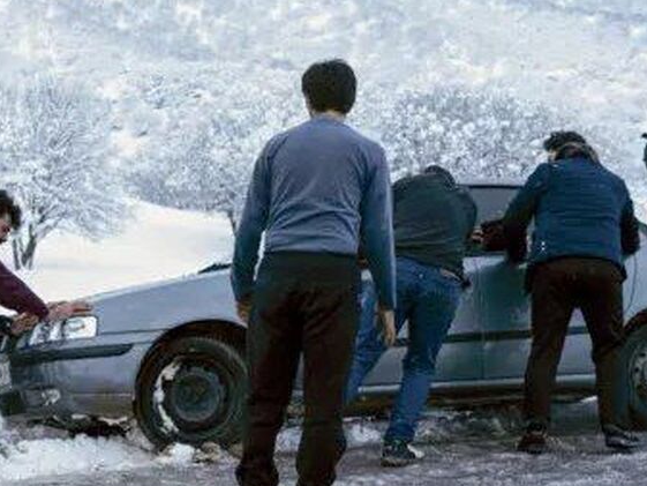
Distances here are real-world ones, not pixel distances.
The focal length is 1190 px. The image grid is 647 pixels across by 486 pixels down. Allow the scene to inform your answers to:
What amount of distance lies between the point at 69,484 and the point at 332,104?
90.8 inches

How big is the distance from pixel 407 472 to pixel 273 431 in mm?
1515

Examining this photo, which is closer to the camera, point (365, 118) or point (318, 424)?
point (318, 424)

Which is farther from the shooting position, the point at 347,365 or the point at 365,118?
the point at 365,118

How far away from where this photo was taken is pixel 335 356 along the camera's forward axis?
14.8 feet

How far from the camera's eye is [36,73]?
2406 inches

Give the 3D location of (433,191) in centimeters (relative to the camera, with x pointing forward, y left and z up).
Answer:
(649, -59, 28)

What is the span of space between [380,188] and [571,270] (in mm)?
2224

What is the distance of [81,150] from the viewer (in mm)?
54954

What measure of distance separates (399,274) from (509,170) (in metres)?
54.4

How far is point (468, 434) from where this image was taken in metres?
7.38

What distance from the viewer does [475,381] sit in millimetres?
7038

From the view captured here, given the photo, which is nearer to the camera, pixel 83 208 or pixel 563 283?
pixel 563 283

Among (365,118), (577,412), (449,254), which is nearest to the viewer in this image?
(449,254)

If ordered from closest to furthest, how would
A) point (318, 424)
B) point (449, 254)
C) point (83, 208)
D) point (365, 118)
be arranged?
1. point (318, 424)
2. point (449, 254)
3. point (83, 208)
4. point (365, 118)

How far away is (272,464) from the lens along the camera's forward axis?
15.1 ft

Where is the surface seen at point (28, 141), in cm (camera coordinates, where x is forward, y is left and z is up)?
(5378, 1348, 464)

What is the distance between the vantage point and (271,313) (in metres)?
4.54

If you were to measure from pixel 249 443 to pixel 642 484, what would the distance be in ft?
6.64

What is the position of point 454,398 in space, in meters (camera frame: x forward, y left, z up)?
(7.03, -0.77, -0.92)

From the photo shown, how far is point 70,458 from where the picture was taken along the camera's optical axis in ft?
20.5

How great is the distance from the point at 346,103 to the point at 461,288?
206cm

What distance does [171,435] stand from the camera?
21.3 feet
